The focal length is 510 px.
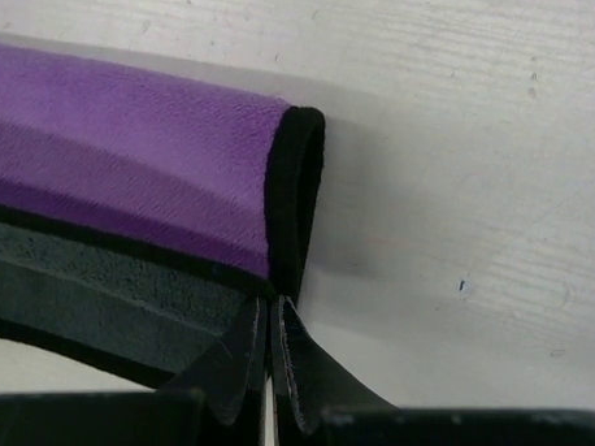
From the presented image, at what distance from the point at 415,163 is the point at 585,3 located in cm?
7.1

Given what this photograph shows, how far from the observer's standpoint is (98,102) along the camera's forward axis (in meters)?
0.197

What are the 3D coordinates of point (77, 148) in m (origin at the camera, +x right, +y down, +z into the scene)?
(-0.087, -0.029, 0.200)

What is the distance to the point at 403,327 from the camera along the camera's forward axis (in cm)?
20.3

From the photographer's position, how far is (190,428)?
0.117 feet

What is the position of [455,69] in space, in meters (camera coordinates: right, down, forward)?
(0.054, -0.052, 0.179)

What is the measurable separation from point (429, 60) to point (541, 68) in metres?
0.036

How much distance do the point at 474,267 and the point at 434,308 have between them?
0.022 meters

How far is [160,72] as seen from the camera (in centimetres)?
20.3

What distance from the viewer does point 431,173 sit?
188 mm

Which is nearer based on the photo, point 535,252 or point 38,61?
point 535,252

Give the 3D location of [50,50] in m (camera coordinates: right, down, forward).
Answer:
(-0.104, -0.073, 0.212)

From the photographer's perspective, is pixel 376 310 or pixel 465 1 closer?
pixel 465 1

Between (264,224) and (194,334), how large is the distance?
0.266 feet

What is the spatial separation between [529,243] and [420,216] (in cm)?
3.9

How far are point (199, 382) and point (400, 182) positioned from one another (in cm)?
12.8

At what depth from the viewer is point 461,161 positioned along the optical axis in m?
0.185

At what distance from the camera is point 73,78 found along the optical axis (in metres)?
0.201

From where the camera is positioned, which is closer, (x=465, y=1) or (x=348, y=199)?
(x=465, y=1)

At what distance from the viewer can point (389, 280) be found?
0.200 m

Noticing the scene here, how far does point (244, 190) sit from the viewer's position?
0.584 feet
